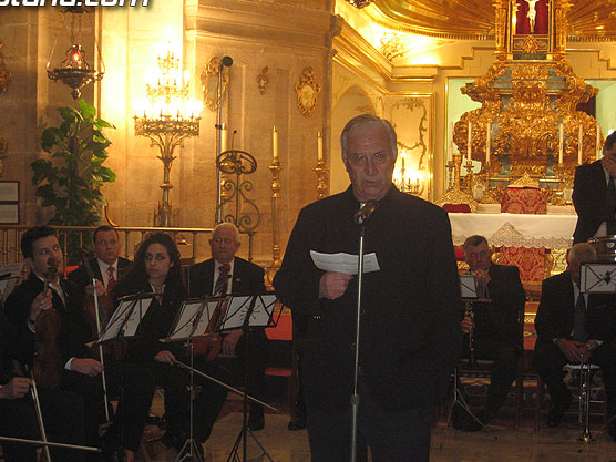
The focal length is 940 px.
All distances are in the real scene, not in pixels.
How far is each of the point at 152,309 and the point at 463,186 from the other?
9.24 metres

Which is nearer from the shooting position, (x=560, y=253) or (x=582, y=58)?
(x=560, y=253)

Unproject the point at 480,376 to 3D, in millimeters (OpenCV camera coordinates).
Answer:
(1495, 1260, 8107)

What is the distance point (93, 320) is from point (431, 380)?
117 inches

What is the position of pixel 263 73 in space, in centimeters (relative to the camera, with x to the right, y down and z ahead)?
(-57, -198, 1185)

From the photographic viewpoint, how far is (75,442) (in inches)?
191

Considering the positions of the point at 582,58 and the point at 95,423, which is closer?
the point at 95,423

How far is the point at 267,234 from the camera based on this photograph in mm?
11766

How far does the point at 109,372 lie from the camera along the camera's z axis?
575 cm

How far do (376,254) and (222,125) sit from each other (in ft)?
25.4

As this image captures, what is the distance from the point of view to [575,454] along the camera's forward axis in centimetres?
608

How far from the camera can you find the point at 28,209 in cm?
985

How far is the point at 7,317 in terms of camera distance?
200 inches

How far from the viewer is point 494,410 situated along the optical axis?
679 cm

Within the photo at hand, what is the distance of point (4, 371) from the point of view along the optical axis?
471 cm

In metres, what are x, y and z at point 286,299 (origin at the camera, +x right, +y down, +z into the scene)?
(-0.07, 0.23, 3.11)

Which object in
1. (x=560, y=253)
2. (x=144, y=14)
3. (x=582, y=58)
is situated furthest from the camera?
(x=582, y=58)

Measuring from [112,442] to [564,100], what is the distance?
10777 mm

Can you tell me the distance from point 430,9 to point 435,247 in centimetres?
1478

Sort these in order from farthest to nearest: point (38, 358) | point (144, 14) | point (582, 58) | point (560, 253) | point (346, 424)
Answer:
point (582, 58)
point (560, 253)
point (144, 14)
point (38, 358)
point (346, 424)

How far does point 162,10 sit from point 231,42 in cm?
94

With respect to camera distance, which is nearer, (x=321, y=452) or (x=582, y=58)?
(x=321, y=452)

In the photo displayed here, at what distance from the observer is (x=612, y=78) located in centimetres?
1686
